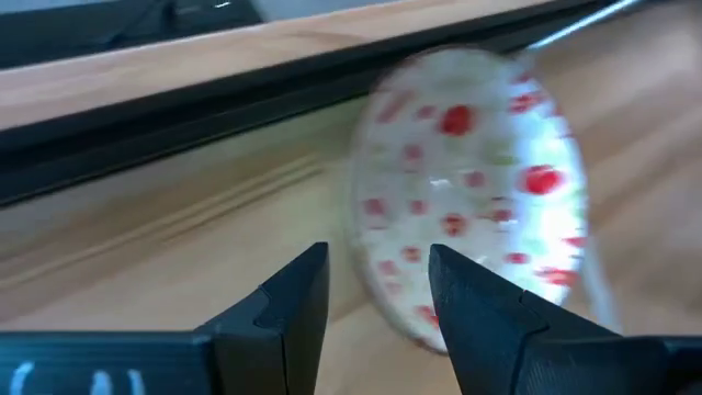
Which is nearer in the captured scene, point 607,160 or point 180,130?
point 180,130

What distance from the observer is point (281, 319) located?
0.060 meters

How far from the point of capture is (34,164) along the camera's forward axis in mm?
107

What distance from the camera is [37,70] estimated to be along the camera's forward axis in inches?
4.47

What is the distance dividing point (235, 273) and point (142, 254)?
3.5cm

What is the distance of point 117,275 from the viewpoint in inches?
5.05

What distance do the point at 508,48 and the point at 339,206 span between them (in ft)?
0.457

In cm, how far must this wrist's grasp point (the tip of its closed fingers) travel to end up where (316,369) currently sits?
3.7

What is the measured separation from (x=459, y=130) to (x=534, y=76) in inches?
3.93

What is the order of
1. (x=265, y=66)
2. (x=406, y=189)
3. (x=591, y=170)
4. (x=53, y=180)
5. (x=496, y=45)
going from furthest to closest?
(x=591, y=170) > (x=496, y=45) > (x=406, y=189) > (x=265, y=66) > (x=53, y=180)

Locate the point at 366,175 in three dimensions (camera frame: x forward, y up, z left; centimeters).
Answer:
(15.9, 1.2, -0.6)

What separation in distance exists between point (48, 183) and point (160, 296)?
2.08 inches

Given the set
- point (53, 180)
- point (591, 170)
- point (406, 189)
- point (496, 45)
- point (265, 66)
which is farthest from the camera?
point (591, 170)

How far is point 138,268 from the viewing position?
0.131m

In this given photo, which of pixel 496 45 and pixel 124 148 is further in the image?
pixel 496 45

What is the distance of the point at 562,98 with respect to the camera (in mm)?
241

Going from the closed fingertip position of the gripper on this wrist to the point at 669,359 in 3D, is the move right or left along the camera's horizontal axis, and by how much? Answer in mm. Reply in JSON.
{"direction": "right", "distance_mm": 22}

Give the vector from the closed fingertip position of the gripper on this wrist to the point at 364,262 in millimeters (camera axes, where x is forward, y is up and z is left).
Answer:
(54, -9, 5)

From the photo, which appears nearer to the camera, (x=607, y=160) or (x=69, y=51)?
(x=69, y=51)

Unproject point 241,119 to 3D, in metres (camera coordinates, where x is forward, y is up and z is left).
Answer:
(0.137, 0.032, 0.043)

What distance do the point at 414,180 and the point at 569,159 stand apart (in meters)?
0.071

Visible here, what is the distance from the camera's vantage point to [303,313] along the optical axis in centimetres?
6.8

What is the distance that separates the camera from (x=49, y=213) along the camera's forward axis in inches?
4.75

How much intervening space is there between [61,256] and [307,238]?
89mm

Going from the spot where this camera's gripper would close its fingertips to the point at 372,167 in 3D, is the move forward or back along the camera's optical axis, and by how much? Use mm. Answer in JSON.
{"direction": "forward", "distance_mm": 50}

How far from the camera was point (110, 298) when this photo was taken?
0.127m

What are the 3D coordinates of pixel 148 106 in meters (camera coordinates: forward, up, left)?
(0.121, 0.032, 0.070)
